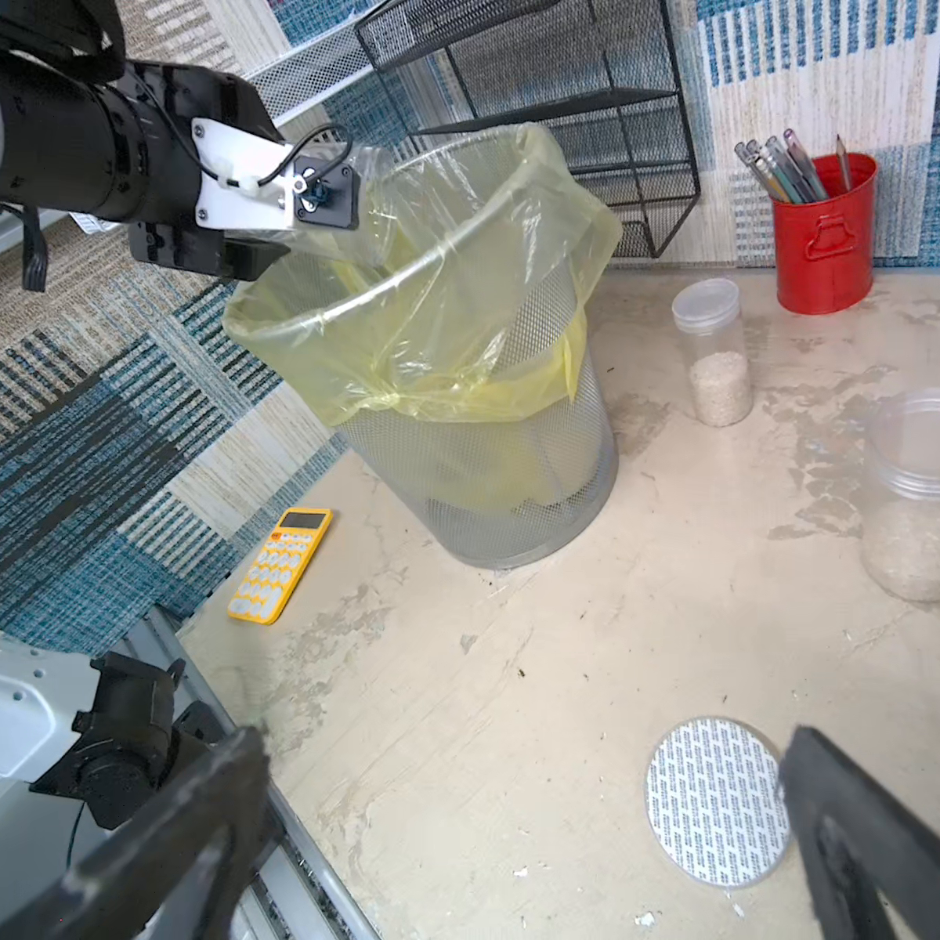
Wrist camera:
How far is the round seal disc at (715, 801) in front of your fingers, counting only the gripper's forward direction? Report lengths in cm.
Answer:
roughly 14.0 cm
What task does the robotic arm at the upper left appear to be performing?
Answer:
Placing an item into the bin
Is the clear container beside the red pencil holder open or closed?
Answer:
Closed
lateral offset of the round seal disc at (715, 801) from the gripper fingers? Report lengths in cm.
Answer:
11.3 cm to the right
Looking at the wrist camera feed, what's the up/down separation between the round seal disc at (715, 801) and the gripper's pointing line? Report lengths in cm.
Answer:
22.5 cm down
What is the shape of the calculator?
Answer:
The calculator is rectangular with rounded corners.
